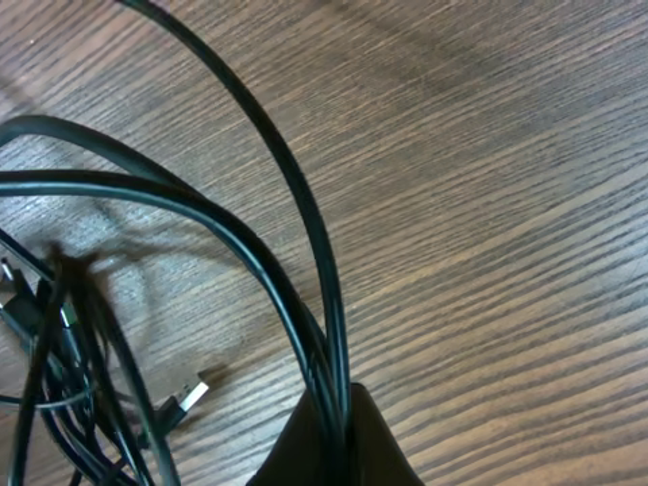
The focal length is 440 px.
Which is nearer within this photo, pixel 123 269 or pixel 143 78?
pixel 143 78

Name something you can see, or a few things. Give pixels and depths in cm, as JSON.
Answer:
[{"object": "small flat plug", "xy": [188, 396], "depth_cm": 18.6}]

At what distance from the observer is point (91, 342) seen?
17.8 centimetres

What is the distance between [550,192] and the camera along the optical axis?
0.484ft

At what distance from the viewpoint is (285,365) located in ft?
0.58

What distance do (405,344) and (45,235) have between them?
0.484 ft

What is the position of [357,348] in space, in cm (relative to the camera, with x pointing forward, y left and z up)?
(17.2, -1.3, -4.2)

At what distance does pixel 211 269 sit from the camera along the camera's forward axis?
170mm

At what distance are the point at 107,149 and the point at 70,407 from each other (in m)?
0.11

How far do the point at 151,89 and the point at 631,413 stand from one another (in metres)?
0.22

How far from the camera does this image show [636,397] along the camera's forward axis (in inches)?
6.48

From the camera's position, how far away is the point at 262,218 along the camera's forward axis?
162 mm

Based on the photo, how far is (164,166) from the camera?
16.1cm

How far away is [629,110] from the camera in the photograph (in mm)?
138

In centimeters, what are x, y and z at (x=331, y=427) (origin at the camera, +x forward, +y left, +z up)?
(7.0, -0.1, -3.0)

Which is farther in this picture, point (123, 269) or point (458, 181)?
point (123, 269)

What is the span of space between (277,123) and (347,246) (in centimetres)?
5.0

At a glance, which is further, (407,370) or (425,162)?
(407,370)
